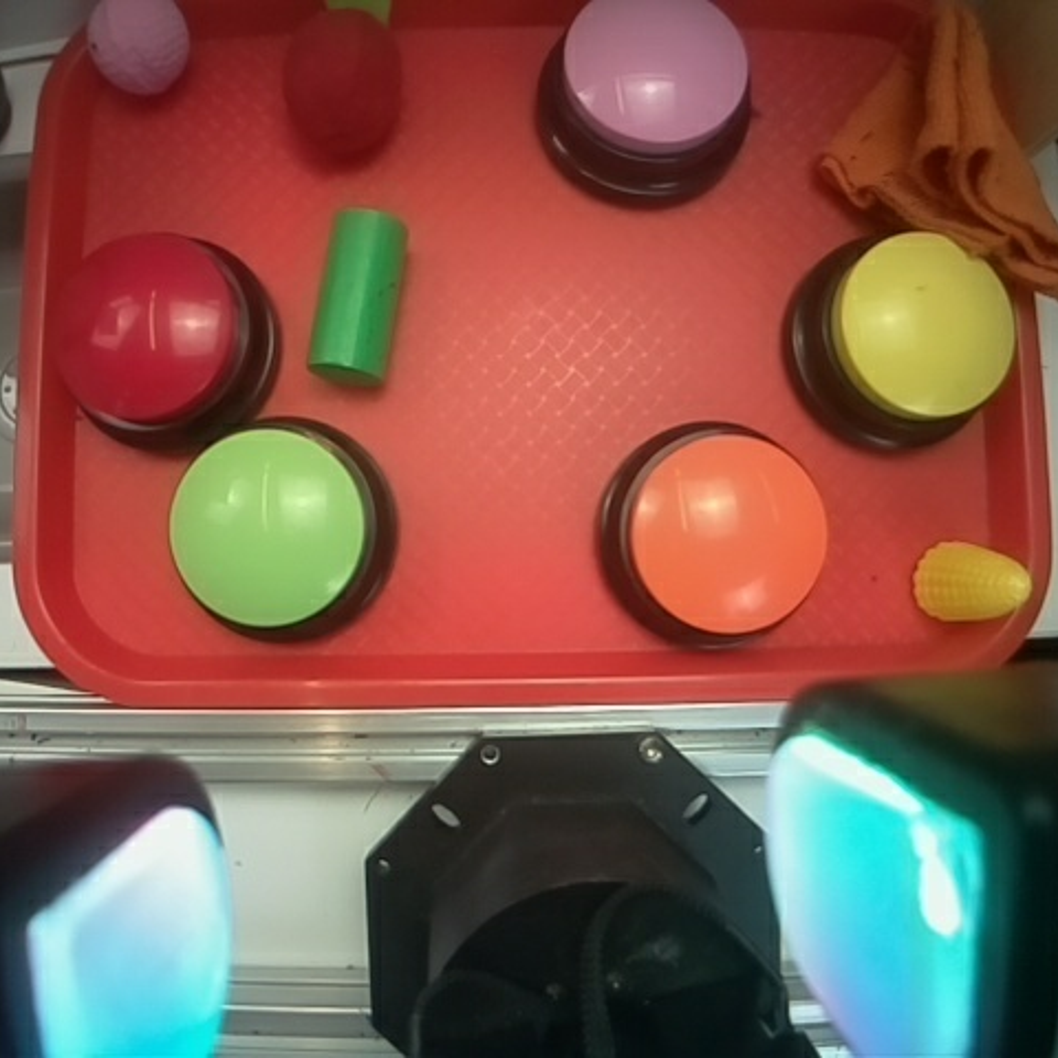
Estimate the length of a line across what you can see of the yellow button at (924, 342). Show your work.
Actual size ≈ 7.5 cm
Edges: (924, 234), (924, 417)
Size in the image = 417 - 234 = 183 px
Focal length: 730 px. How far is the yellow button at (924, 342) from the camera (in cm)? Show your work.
Depth = focal length * actual size / size in the image = 730 * 7.5 / 183 = 29.9 cm
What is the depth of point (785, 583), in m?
0.278
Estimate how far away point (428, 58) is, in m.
0.328
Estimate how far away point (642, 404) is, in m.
0.320
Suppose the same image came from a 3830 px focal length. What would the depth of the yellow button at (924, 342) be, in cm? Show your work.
Depth = focal length * actual size / size in the image = 3830 * 7.5 / 183 = 157.0 cm
